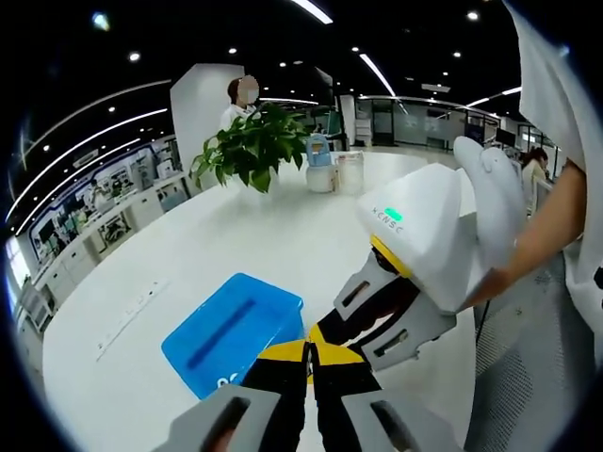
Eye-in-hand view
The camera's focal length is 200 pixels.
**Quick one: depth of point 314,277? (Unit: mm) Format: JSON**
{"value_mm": 334}

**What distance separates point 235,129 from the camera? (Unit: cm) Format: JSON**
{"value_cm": 47.3}

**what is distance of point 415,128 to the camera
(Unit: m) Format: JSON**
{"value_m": 4.022}

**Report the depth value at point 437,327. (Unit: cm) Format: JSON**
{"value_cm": 9.7}

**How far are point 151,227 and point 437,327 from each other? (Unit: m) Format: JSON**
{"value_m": 0.967}

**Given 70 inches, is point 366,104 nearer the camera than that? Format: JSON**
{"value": false}

